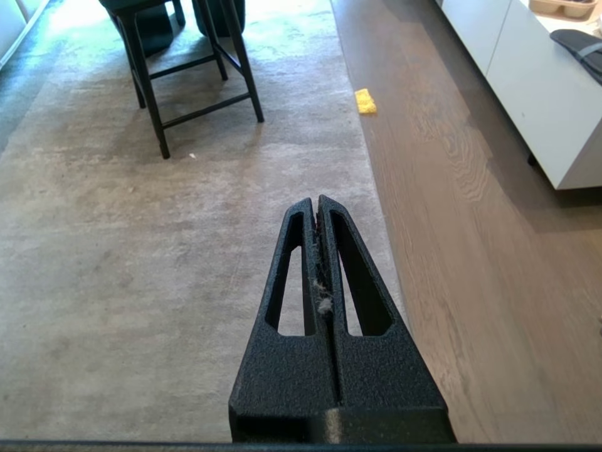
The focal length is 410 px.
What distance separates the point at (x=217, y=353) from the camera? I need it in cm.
102.3 cm
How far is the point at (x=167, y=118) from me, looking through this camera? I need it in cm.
163.6 cm
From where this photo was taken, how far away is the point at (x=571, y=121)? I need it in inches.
42.8 in
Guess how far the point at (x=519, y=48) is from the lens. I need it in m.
1.308 m
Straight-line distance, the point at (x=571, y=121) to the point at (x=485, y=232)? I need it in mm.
358 mm
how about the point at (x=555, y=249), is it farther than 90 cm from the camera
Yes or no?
yes
